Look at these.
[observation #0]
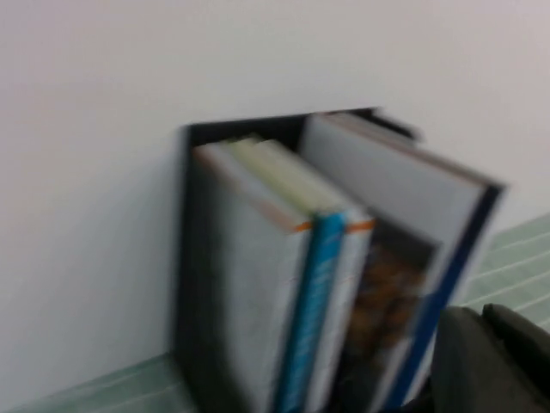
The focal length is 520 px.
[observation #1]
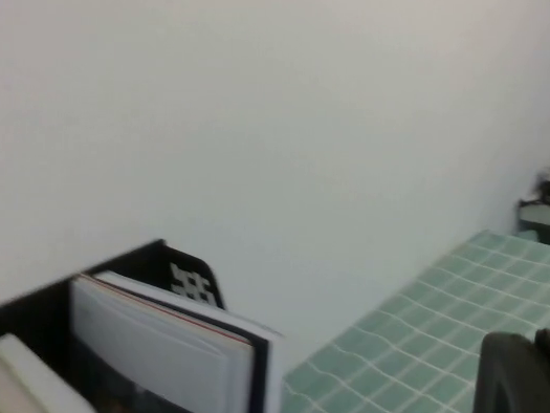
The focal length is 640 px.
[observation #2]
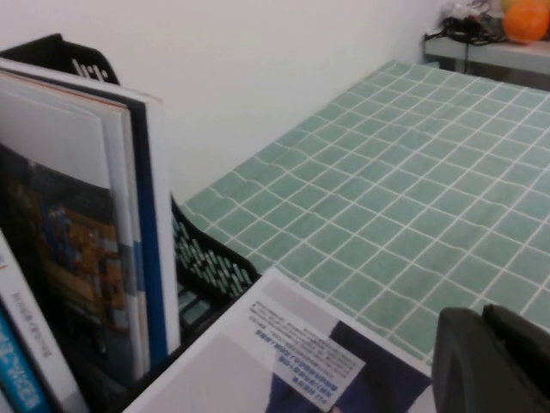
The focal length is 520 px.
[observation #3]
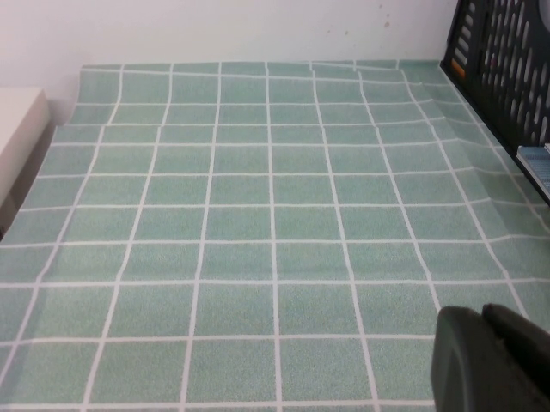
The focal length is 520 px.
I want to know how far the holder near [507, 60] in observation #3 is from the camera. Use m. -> ~0.443 m
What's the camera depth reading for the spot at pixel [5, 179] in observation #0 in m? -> ~0.437 m
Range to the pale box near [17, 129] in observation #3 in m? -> ~0.458 m
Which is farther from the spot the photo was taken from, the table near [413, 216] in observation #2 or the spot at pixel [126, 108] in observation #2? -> the table near [413, 216] in observation #2
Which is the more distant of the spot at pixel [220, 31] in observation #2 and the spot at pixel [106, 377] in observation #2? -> the spot at pixel [220, 31] in observation #2
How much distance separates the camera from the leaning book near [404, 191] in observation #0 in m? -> ~0.458 m
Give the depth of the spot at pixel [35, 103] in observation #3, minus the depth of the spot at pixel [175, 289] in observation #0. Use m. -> -0.088 m
